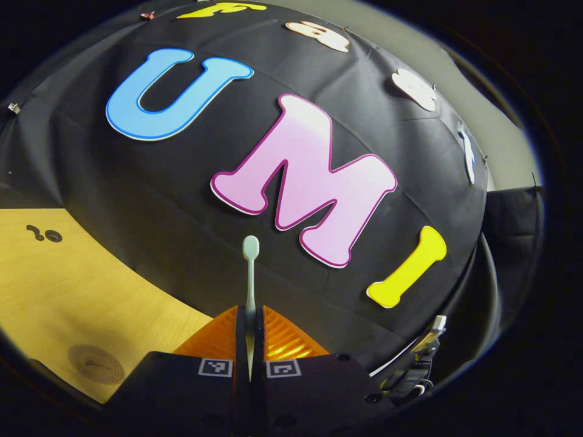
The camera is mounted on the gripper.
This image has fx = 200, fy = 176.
Q1. which one is more distant the surface at <360, 246> or the surface at <200, 215>
A1. the surface at <360, 246>

Q2. Tell me how far into the scene the surface at <360, 147> sits, measured from the camera. (Unit: inches)
A2. 16.2 inches

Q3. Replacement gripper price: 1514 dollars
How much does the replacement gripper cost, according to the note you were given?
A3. 1514 dollars

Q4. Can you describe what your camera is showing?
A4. A gripper with orange fingers is in front of a black cloth backdrop decorated with large colorful letters, with a light wooden surface on the left.

Q5. I'm checking: the black cloth wall at <156, 175> further than 6 inches from the camera? Reply YES or NO.
A5. YES

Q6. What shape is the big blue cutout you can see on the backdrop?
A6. It is shaped like the letter U.

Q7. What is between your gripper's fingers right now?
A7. I'm holding a thin, pale stick-like object with a rounded end.

